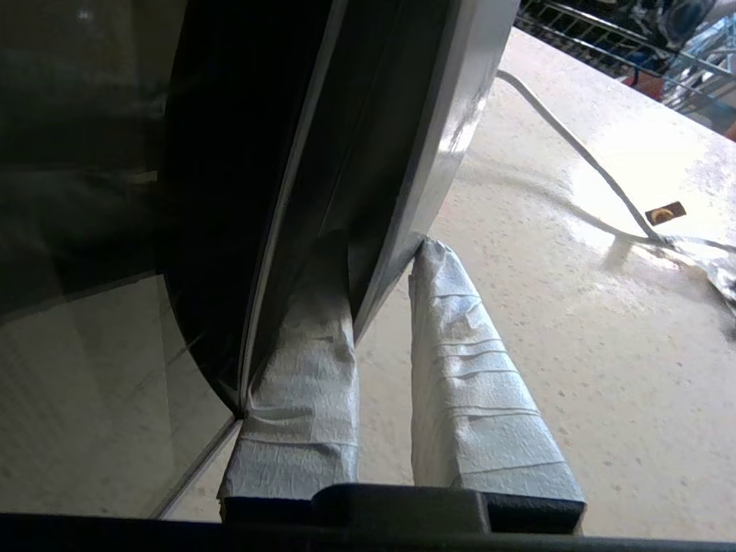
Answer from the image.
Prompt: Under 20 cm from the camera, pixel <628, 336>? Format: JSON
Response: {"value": false}

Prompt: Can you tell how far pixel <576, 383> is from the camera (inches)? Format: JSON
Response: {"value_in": 13.1}

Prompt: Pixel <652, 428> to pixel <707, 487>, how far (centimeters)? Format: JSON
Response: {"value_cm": 4.3}

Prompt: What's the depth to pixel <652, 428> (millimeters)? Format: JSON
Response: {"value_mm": 332}

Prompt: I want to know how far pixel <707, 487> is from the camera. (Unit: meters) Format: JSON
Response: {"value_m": 0.319}

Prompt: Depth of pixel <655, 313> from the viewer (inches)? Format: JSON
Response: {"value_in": 15.5}

